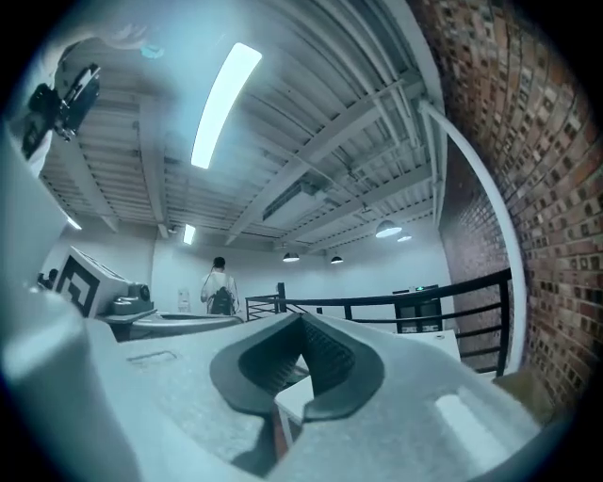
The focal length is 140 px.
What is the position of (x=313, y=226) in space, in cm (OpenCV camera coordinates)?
(30.4, -49.5, 415.6)

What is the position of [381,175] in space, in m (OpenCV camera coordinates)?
(1.586, -1.376, 2.523)

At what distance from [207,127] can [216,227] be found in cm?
356.6

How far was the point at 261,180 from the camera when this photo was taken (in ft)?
7.86

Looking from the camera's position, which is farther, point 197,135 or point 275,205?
point 275,205

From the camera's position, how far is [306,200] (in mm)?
2604

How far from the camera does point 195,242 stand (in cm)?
380.1

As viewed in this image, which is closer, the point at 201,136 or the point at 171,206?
the point at 201,136

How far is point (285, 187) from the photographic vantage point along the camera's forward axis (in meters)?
2.21

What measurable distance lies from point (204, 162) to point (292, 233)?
377.0 cm

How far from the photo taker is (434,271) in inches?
166.45

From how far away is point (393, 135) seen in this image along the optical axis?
1220mm

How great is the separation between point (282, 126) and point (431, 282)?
6.60m

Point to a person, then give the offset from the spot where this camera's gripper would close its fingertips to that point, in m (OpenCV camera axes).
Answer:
(220, 288), offset (-1.074, 0.539, 1.554)

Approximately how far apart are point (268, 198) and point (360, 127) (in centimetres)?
176.8

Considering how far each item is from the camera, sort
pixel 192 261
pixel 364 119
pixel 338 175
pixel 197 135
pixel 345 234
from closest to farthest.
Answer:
pixel 197 135
pixel 364 119
pixel 338 175
pixel 192 261
pixel 345 234

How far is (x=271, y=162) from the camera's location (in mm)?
2040

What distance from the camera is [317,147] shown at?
157.3 centimetres
